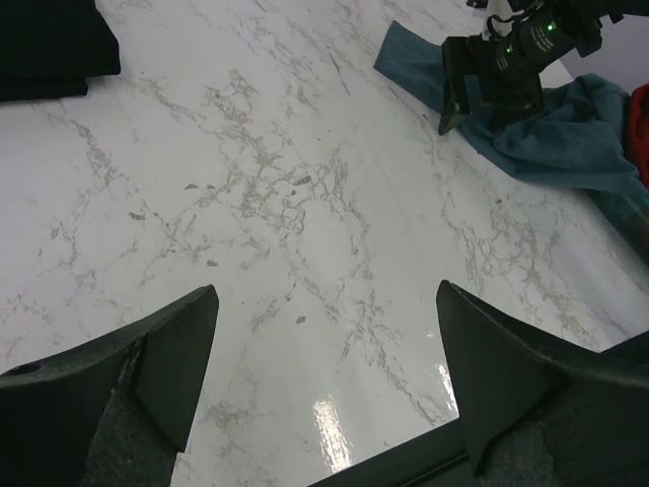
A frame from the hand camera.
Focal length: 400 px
In this image, the depth of the surface at (150, 74) is roughly 47.4 cm.
The depth of the surface at (594, 182) is 55.9 cm.
Relative to the camera, the surface at (375, 72) sits at a depth of 60.1 cm.
